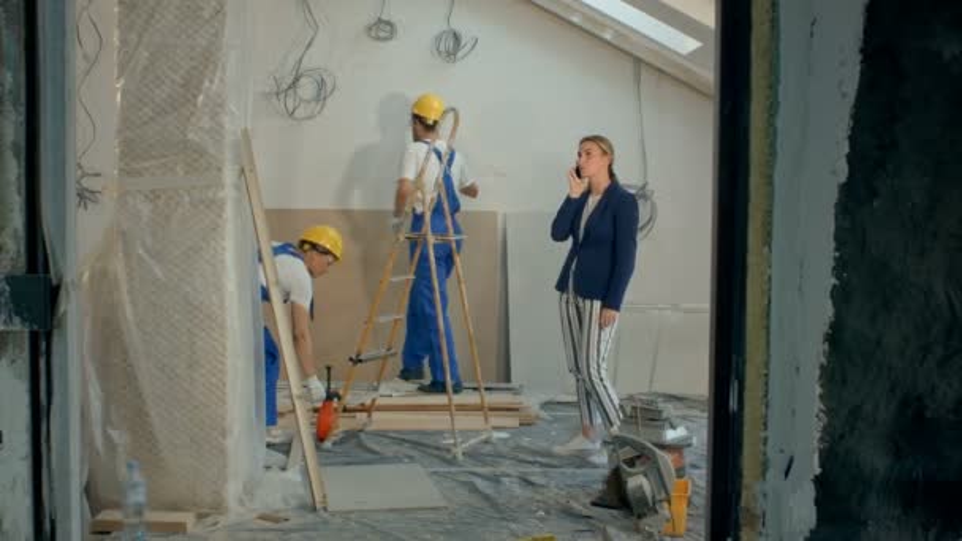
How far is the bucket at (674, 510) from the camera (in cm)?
306.6
